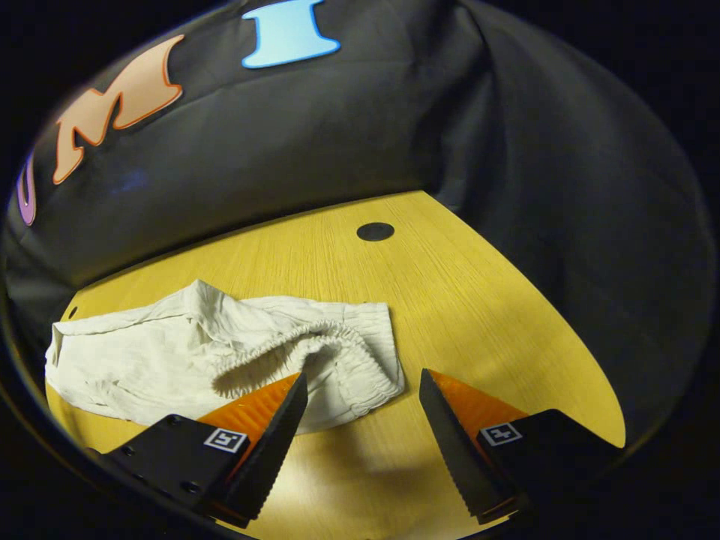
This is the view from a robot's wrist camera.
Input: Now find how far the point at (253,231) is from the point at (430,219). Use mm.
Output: about 310 mm
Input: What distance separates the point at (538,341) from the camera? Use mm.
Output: about 162 mm
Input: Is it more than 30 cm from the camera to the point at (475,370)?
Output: no
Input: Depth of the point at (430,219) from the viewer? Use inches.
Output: about 14.0 in
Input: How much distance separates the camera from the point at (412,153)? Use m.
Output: about 0.389 m
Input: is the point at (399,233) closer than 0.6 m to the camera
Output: yes
